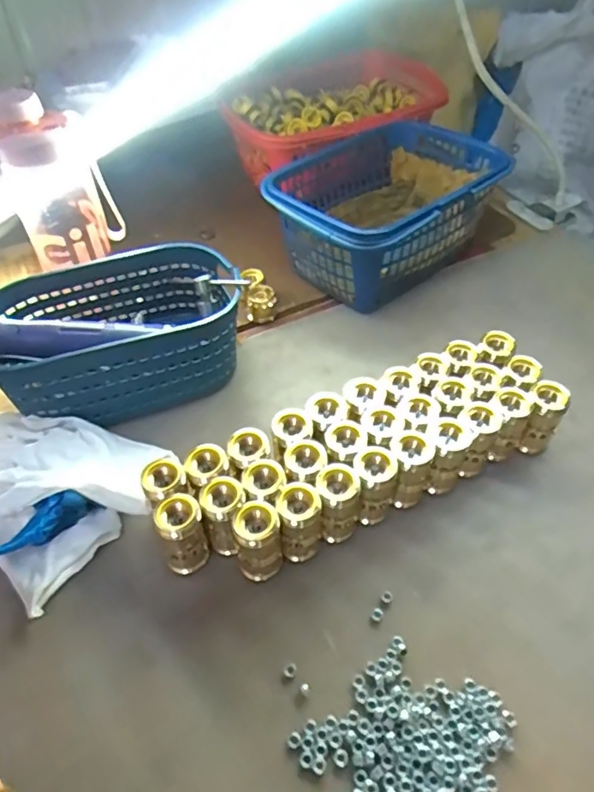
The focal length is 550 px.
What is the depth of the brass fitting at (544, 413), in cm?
46.1
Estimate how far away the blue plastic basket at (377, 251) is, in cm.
62.8
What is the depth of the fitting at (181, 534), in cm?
39.8
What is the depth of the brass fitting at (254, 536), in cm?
39.3
